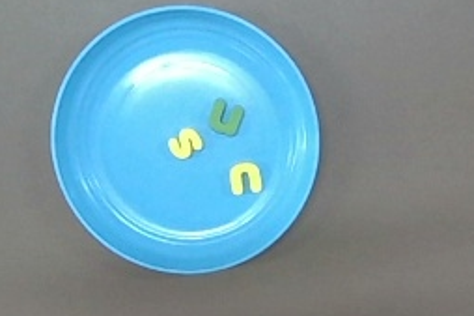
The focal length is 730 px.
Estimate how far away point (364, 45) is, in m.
0.55
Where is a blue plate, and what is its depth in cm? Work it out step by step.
Position in the image: (187, 114)
Edge pixels: (185, 6), (185, 272)
Span in pixels = 272 - 6 = 266 px
True span ≈ 19.5 cm
Depth = focal length × true span / span in pixels = 730 × 19.5 / 266 = 53.5 cm
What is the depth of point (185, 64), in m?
0.54
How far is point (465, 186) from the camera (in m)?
0.57
